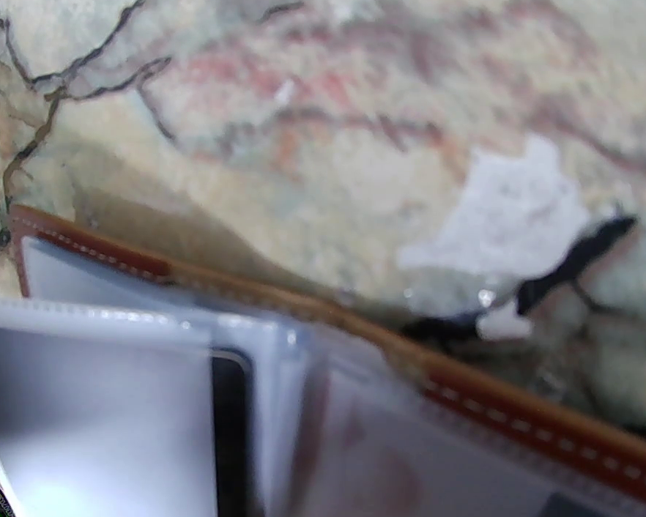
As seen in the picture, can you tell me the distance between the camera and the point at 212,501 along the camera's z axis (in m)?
0.08

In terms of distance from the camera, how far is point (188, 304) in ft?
0.24

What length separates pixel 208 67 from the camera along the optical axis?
0.220 ft

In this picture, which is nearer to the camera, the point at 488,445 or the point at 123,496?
the point at 488,445

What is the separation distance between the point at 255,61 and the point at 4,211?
4.33 inches

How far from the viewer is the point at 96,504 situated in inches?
3.19

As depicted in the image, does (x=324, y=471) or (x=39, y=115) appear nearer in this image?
(x=324, y=471)

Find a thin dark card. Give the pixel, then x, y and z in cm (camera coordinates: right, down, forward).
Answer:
[229, 427], at (-1.4, 2.6, 7.1)

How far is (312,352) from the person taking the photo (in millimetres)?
64

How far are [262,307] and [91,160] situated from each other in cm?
5.2

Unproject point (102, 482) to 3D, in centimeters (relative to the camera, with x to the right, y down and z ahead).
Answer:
(-4.0, 4.2, 7.8)

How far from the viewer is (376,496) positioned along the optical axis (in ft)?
0.20

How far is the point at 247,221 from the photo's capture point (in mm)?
71

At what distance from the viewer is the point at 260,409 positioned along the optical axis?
0.227ft

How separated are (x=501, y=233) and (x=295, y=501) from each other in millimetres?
52

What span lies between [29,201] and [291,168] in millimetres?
89

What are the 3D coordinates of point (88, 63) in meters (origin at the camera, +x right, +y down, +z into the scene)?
(-0.045, -0.039, 0.083)
